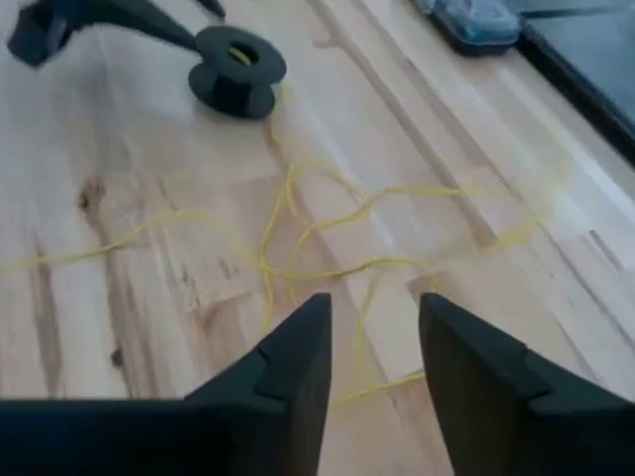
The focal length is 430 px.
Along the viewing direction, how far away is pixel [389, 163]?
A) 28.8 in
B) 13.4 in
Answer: B) 13.4 in
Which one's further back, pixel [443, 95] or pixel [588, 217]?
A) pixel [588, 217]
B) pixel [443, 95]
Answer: B) pixel [443, 95]
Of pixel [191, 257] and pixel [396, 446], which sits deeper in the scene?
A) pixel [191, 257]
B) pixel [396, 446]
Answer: A) pixel [191, 257]
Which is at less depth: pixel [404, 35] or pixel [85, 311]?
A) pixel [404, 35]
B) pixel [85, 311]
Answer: B) pixel [85, 311]
